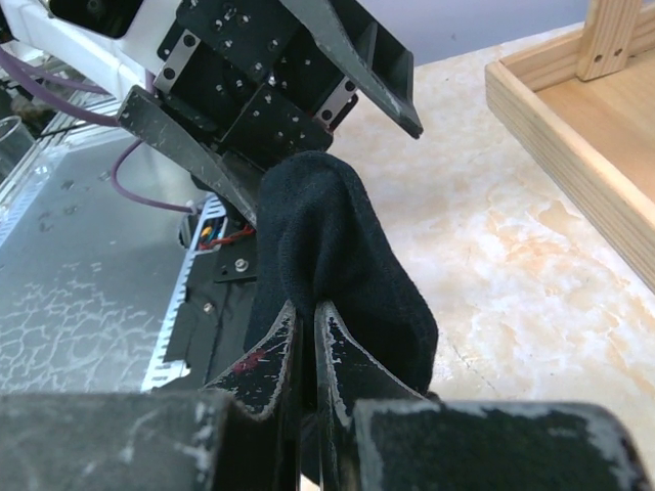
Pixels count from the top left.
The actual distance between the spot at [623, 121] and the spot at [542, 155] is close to 9 cm.
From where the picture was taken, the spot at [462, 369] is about 33 cm away.
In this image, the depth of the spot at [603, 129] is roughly 43 cm.
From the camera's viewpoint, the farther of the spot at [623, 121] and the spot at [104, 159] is the spot at [104, 159].
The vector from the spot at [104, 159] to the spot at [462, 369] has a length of 66 cm.
